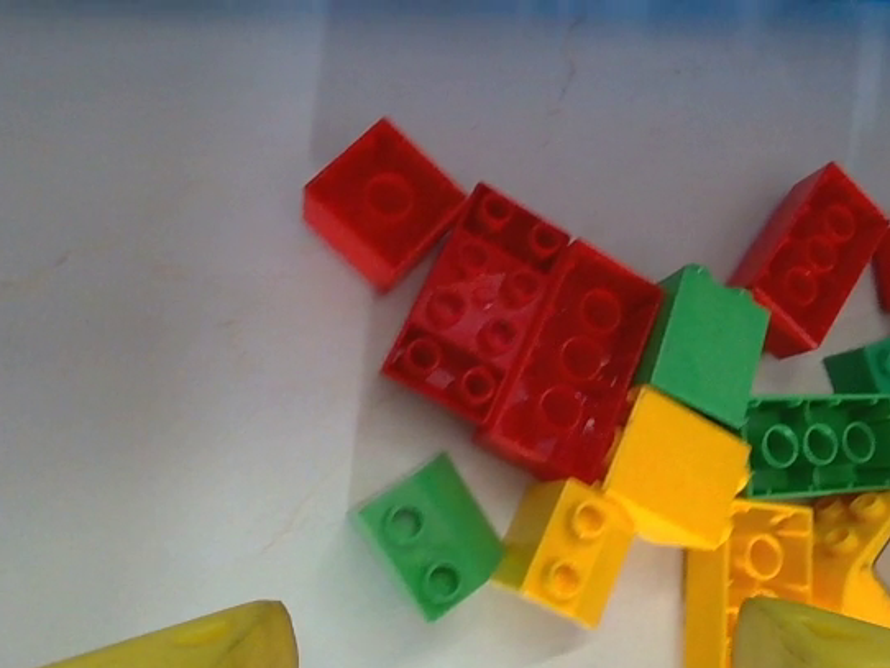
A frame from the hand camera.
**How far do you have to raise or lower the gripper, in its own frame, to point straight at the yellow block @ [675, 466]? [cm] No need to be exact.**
2 down

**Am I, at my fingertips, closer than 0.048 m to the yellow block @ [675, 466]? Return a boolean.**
False

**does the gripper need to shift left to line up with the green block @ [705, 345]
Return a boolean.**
False

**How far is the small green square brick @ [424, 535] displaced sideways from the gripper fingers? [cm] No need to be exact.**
2 to the left

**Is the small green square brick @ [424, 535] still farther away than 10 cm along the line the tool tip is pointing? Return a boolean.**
False

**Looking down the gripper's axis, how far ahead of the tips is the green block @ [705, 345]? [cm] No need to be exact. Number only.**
10

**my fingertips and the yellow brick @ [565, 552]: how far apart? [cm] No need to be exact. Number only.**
7

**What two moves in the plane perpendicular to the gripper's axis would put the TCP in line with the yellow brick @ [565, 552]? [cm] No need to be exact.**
1 to the right and 4 down

